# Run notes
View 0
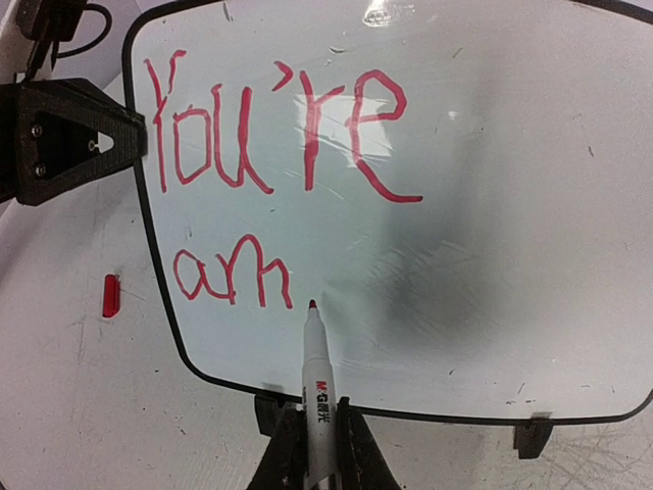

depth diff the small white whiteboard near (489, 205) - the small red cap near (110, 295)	-6.4 inches
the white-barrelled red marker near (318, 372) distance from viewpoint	4.1 inches
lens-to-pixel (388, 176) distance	5.0 inches
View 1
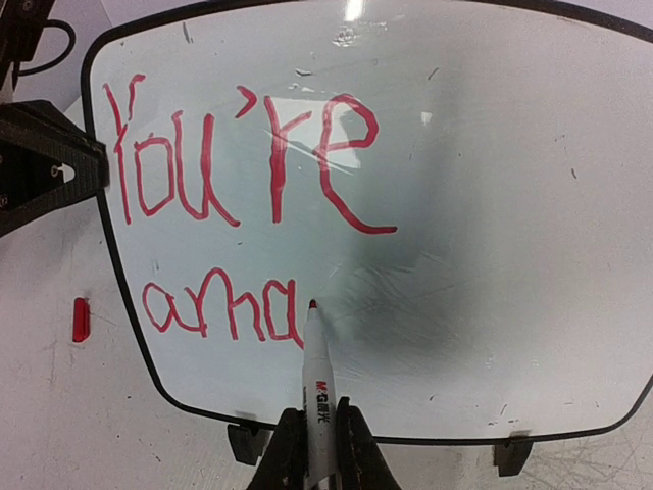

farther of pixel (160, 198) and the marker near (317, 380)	pixel (160, 198)
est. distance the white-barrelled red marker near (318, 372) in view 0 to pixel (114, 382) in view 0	9.2 inches
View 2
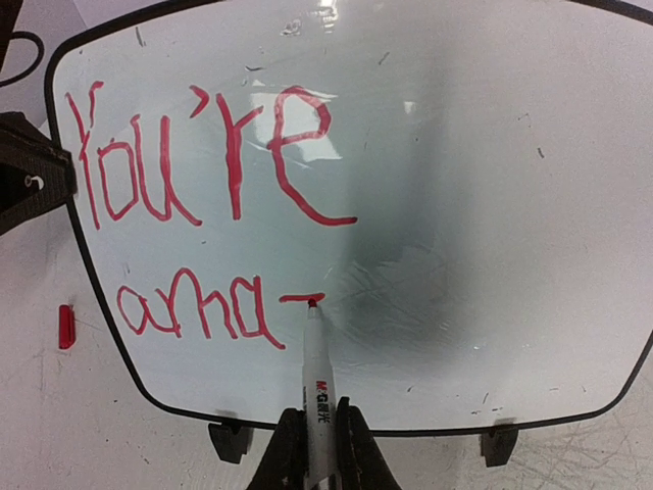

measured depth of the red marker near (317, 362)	4.3 inches
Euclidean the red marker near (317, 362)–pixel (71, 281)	12.0 inches
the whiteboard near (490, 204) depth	4.5 inches
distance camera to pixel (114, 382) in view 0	9.7 inches
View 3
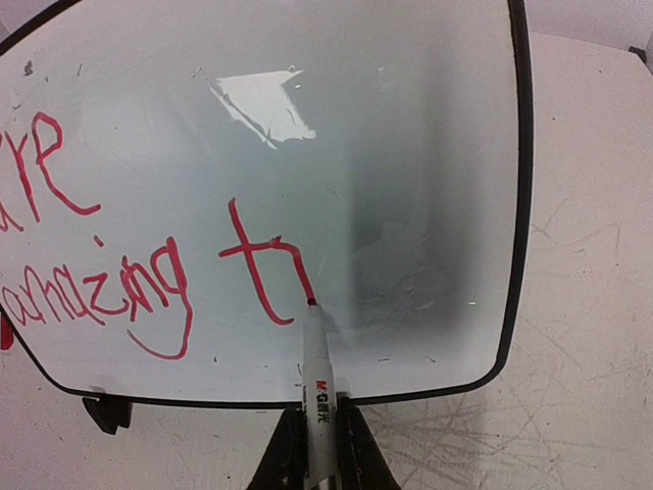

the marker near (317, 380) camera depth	3.9 inches
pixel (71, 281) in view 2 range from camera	11.4 inches
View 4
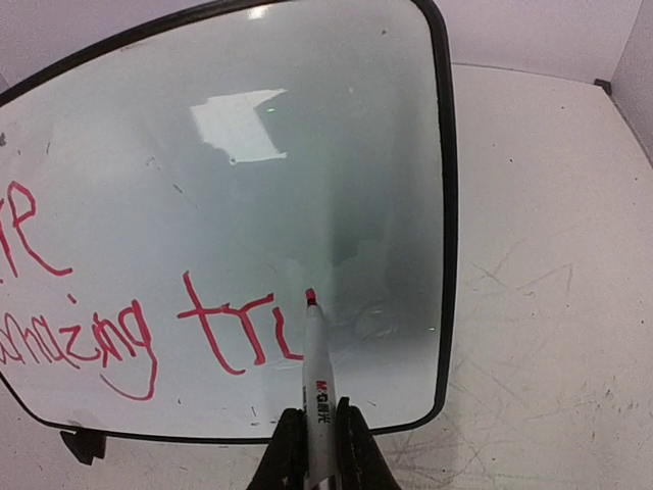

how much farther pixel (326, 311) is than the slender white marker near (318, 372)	1.5 inches
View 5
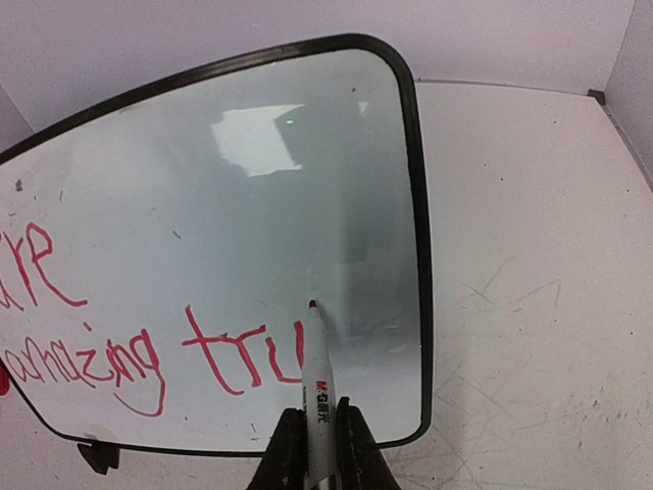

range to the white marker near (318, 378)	4.0 inches
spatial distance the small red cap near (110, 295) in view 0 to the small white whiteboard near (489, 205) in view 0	12.2 inches
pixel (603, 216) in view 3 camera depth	8.4 inches
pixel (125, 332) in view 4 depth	5.9 inches
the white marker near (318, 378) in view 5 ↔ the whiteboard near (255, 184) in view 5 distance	2.9 inches
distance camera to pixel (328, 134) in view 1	4.5 inches
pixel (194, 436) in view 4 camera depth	7.2 inches
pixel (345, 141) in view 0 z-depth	5.0 inches
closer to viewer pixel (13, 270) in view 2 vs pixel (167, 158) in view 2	pixel (167, 158) in view 2
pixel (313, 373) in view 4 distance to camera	4.1 inches
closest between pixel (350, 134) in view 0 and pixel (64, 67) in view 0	pixel (350, 134) in view 0
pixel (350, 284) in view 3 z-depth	5.3 inches
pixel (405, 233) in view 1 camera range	4.9 inches
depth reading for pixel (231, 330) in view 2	6.1 inches
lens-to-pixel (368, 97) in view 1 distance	4.2 inches
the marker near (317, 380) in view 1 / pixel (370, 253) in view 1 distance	2.1 inches
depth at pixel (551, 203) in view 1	4.3 inches
